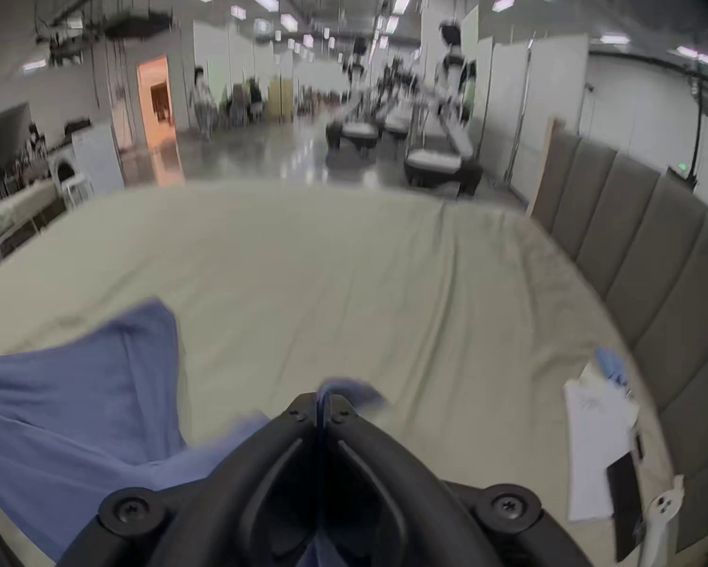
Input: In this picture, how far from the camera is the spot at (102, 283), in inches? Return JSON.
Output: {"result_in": 15.6}
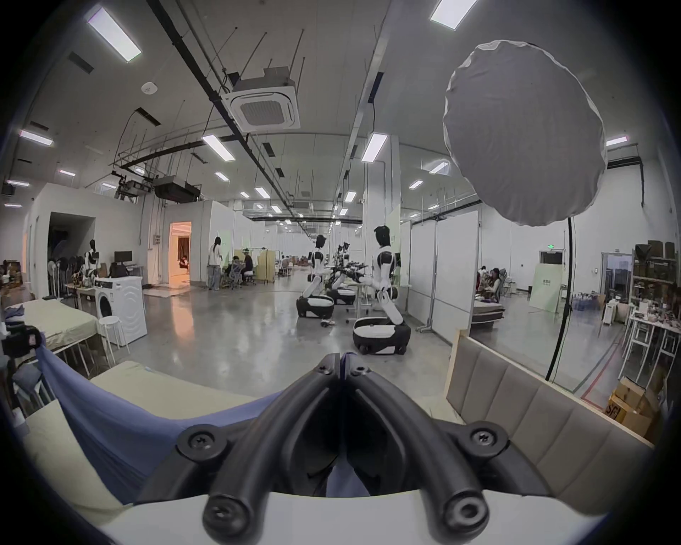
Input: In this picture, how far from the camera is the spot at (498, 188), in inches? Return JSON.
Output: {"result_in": 27.7}
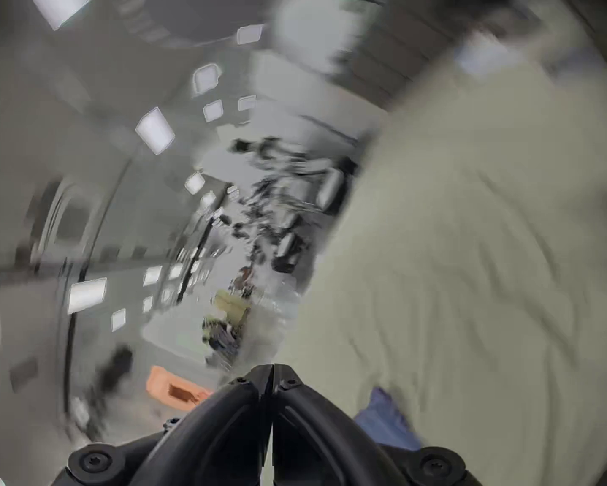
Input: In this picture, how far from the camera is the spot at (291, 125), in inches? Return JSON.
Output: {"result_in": 152.3}
